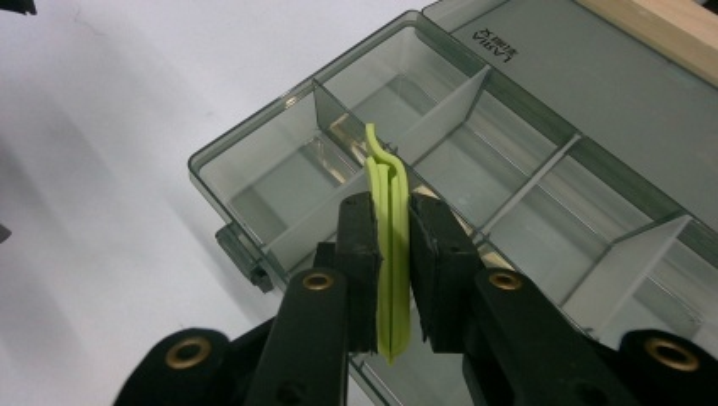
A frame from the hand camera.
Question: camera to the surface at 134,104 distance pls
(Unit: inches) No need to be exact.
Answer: Close to 8 in.

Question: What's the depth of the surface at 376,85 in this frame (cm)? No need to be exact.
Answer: 20 cm.

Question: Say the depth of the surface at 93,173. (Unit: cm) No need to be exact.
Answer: It's about 18 cm away.

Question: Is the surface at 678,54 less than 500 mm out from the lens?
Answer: yes

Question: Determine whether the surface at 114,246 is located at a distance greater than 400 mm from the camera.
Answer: no

